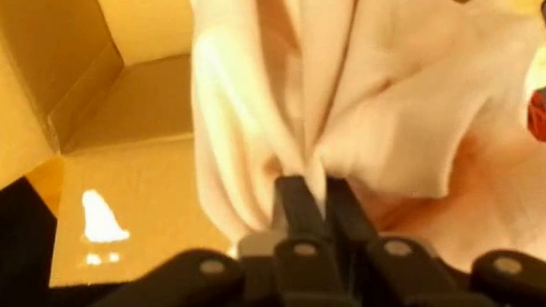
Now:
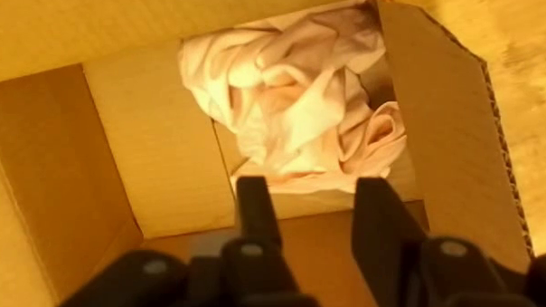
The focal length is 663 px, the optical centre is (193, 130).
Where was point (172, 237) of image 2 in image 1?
[153, 63]
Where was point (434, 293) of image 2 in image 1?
on the gripper
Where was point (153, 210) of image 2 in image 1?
[131, 33]
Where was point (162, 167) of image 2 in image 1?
out of view
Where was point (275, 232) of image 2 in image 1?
on the gripper
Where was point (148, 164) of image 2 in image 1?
out of view
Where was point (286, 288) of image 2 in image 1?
on the gripper
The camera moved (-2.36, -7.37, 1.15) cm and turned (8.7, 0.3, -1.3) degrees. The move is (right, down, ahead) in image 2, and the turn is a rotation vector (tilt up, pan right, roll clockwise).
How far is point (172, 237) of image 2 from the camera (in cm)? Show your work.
Match in image 1: (153, 63)
Lens distortion: small
With the camera's turn undone = (153, 63) rotated by (-8.7, -0.3, 1.3) degrees = (150, 163)
Disparity in y = 163 - 237 = -74 px
Pixels from centre = 163 - 130 = 33 px
Depth = (focal length * move down - pixels from centre * move ahead) / disparity = (663 * (-7.37) - 33 * 1.15) / (-74) = (-4886.31 - 37.95) / (-74) = -4924.26 / (-74) = 66.5 cm
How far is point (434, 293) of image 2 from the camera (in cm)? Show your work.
Match in image 1: it moves with the camera, so can't triangulate
Depth by eye: about 12.0 cm
